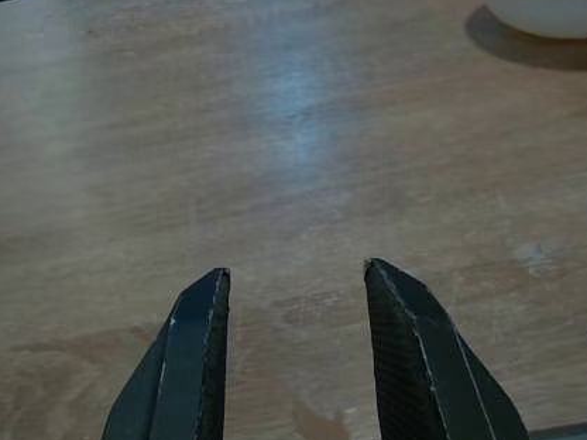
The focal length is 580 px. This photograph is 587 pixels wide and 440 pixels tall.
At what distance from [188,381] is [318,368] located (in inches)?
6.13

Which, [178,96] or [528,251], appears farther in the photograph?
[178,96]

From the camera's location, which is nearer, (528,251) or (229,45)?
(528,251)

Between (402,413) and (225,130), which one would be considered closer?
(402,413)

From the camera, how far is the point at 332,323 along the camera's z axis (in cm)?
24.0

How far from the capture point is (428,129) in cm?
33.4

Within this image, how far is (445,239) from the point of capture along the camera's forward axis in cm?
26.9

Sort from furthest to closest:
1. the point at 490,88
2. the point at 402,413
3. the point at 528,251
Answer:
the point at 490,88
the point at 528,251
the point at 402,413

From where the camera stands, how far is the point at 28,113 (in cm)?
41.2

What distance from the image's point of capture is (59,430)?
219 millimetres

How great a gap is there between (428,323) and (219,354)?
3.1 cm

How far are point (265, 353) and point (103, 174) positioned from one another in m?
0.170

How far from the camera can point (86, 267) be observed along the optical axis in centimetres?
28.2

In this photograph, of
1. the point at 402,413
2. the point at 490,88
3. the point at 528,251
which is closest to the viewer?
the point at 402,413

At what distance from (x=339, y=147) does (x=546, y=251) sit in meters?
0.126

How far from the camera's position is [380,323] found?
101mm

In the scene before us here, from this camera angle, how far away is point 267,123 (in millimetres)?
361

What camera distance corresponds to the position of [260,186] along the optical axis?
12.33 inches

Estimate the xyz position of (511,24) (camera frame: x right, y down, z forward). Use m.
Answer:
(0.148, -0.133, 0.400)

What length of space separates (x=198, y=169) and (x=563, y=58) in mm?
239

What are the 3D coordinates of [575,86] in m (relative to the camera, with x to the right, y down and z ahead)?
(0.164, -0.078, 0.346)

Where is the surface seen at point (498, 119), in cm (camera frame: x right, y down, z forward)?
(11.6, -5.7, 33.2)

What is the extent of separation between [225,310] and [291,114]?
0.283 metres
